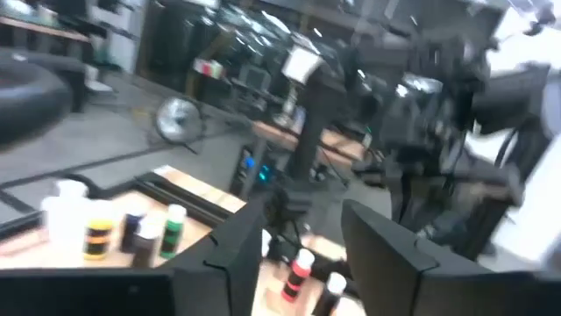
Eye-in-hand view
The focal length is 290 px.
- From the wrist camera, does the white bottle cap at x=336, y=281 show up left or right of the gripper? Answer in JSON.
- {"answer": "right"}
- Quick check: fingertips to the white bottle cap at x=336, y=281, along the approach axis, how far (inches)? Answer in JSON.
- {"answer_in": 11.4}
